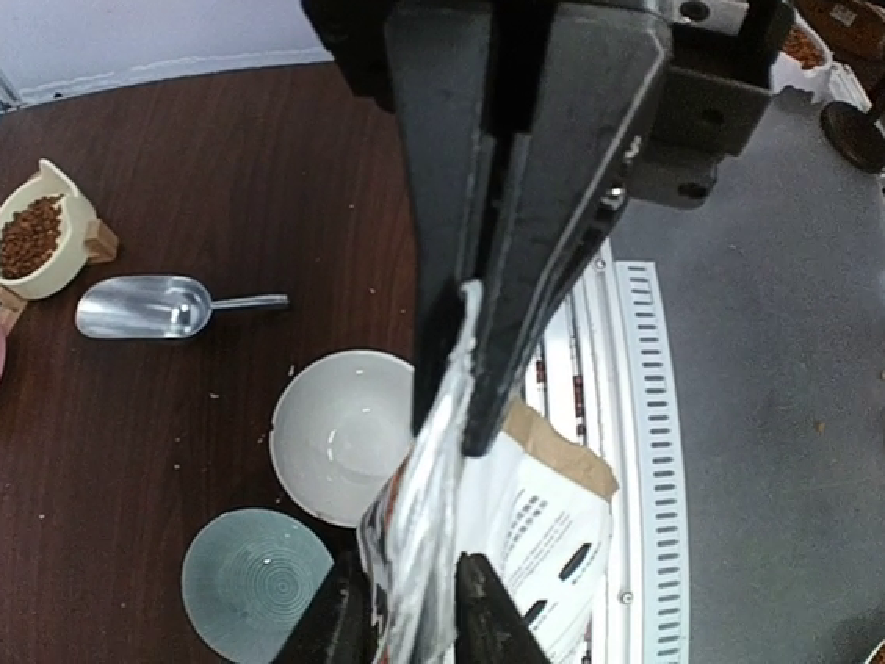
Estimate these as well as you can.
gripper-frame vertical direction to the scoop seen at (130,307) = Down.
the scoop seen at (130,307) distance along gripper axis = 28.7 centimetres.
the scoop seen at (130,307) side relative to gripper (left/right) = Left.
